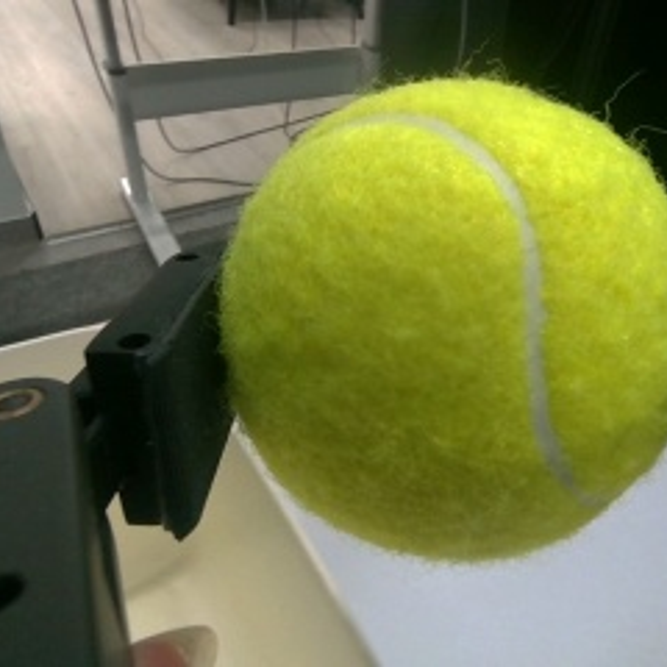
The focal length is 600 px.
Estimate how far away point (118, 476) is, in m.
0.08
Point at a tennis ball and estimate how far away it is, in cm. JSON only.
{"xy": [459, 290], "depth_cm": 7.2}
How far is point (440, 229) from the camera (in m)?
0.07
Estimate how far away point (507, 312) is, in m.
0.07
